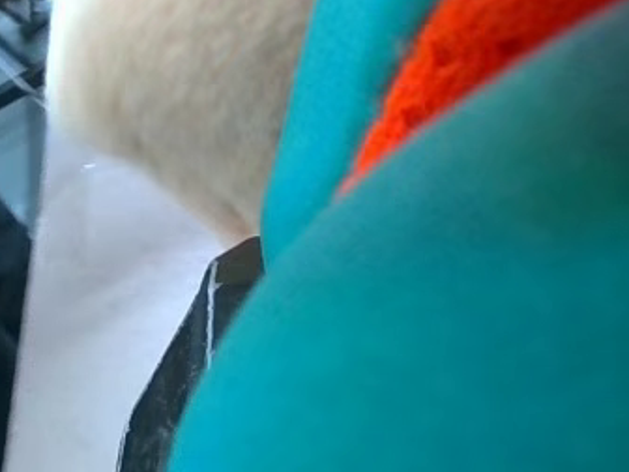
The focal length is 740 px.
> Let me know the depth of the surface at column 81, row 336. Round it. Write numbers in words.
Thirty-six centimetres.
> Let me know the depth of the surface at column 603, row 14. Round it. Write numbers in words.
Six centimetres.
> Let me know the depth of the surface at column 614, row 171. Round it. Write numbers in words.
Five centimetres.
> Let me know the depth of the surface at column 272, row 420. Round it. Write numbers in words.
Six centimetres.
> Let me know the depth of the surface at column 424, row 401. Round it. Write numbers in words.
Five centimetres.
> Let me know the depth of the surface at column 399, row 203. Round it. Write numbers in words.
Six centimetres.
> Quick one: depth of the surface at column 124, row 261? Round it. Write numbers in words.
Thirty-nine centimetres.
